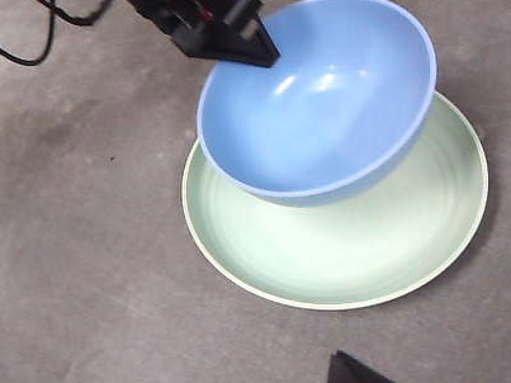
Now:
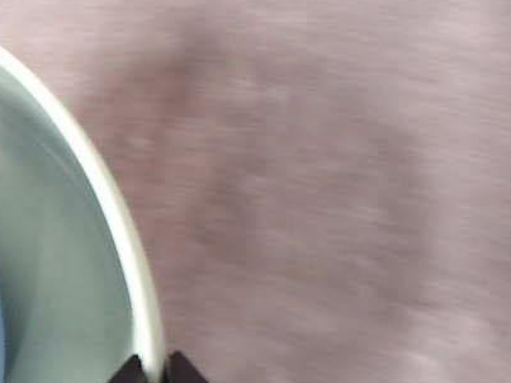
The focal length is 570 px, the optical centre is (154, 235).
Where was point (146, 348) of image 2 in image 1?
moved
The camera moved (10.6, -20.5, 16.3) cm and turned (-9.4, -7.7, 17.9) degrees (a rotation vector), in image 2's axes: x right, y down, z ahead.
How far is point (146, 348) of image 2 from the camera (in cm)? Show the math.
In image 1: it moved, so can't triangulate
Depth by eye ≈ 11.2 cm
